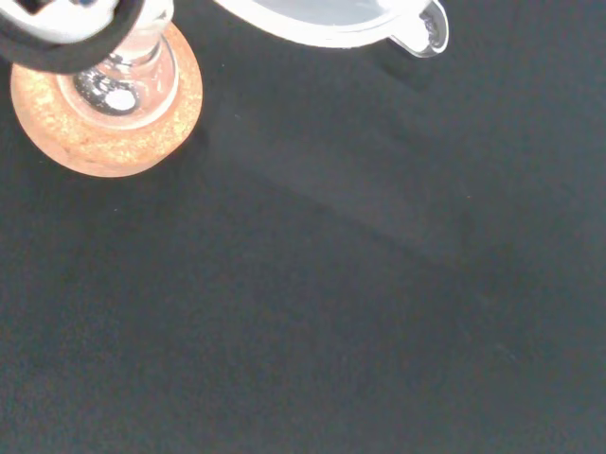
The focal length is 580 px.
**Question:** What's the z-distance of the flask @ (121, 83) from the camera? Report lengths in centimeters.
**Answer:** 24.0 centimeters

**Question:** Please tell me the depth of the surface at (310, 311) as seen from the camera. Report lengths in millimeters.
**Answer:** 320 millimeters

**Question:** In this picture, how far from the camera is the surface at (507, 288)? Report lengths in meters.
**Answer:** 0.402 meters

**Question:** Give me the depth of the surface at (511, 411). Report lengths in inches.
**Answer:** 15.3 inches

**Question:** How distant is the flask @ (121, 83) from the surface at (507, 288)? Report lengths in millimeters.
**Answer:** 288 millimeters

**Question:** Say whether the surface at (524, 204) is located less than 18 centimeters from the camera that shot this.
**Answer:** no

